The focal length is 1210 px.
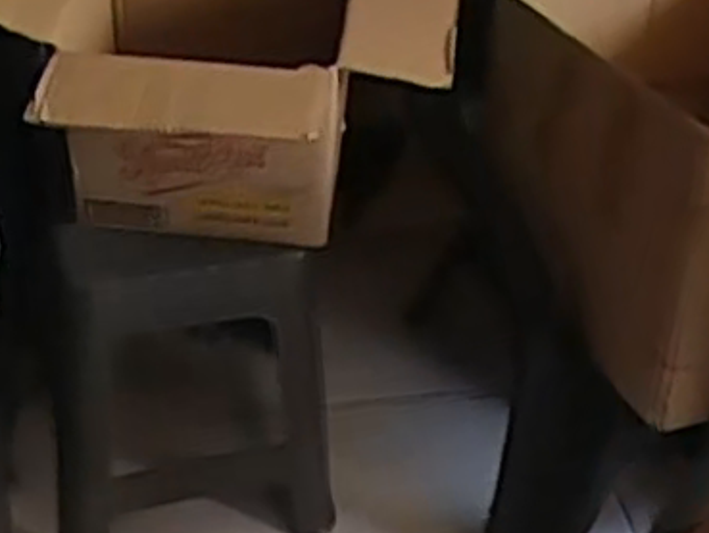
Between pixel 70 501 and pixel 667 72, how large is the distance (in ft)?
3.002

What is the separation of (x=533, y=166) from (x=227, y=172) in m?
0.330

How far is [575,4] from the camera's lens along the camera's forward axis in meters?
1.431

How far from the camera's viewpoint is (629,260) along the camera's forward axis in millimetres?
1337

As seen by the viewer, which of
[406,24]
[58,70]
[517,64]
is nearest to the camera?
[58,70]

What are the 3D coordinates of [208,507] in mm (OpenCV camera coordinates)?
(-182, 298, 1511)

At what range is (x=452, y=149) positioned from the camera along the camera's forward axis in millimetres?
1831

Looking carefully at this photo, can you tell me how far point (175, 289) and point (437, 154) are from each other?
2.201 ft

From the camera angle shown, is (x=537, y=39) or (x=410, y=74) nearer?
(x=410, y=74)

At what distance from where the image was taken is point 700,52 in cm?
152.2

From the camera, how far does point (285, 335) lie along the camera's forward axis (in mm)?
1332

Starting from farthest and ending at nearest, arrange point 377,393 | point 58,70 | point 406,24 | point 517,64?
point 377,393 → point 517,64 → point 406,24 → point 58,70

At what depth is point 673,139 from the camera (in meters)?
1.304

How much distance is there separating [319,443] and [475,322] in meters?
0.426

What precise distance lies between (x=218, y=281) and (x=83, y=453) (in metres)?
0.381

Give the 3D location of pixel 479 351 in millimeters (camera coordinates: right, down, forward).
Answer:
(177, 120, 1767)

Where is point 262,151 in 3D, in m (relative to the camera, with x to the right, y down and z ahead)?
(-0.090, -0.112, 1.175)

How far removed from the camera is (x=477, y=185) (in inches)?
71.82

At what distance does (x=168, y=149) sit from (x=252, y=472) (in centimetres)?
44.5

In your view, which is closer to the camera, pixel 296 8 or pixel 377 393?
pixel 296 8

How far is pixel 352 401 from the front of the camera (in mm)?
1711

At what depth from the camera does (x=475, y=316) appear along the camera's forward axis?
5.843 ft

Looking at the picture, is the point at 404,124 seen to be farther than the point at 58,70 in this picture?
Yes
